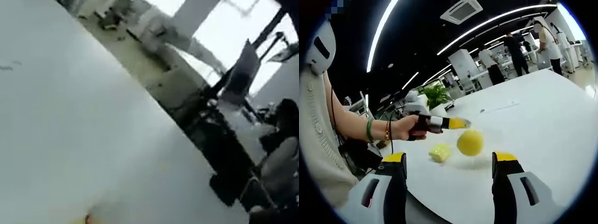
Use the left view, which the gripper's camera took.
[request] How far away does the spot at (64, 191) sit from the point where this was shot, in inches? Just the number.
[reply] 11.3
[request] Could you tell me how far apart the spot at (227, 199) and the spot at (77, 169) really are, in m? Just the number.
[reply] 0.435
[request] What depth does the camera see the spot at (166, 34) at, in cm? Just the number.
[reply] 475.1
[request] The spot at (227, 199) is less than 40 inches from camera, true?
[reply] Yep
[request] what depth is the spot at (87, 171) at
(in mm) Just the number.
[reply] 343
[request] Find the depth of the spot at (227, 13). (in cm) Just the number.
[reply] 446.8
